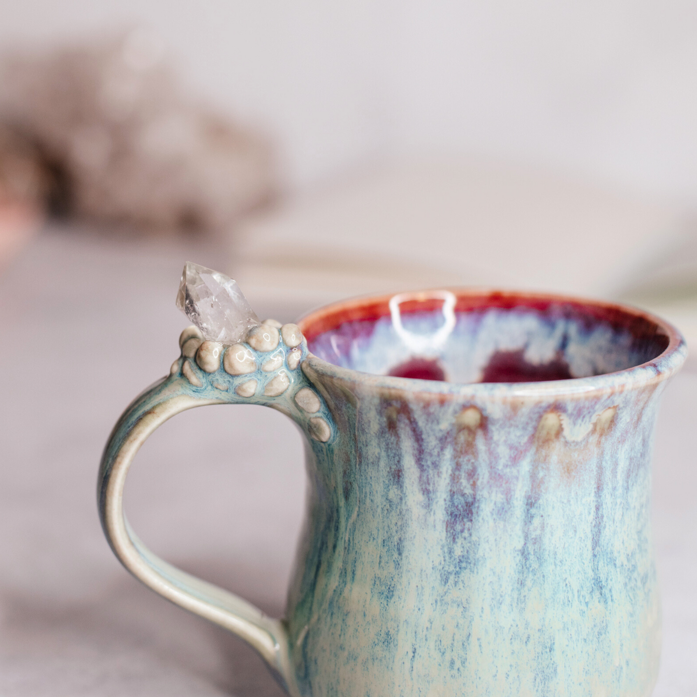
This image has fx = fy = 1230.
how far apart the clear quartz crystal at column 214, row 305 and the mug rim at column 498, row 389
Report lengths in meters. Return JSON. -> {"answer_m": 0.068}
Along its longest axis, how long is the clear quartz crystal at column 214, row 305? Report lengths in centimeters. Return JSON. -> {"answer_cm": 2.1}
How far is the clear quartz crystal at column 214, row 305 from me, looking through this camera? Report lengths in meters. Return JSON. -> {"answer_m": 0.281}
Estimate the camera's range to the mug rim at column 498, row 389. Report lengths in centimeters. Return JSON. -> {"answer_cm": 26.2}
